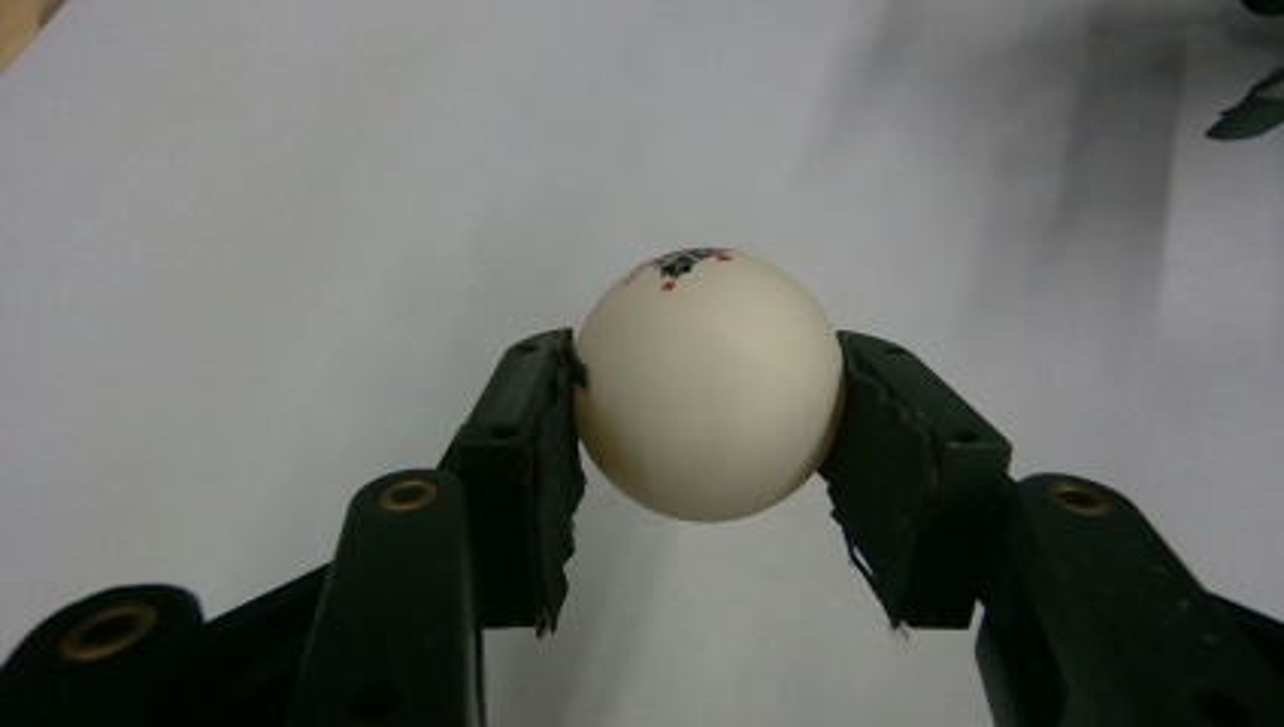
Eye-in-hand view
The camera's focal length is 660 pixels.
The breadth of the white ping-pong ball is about 3.1 centimetres.
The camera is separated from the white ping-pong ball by 7.4 centimetres.
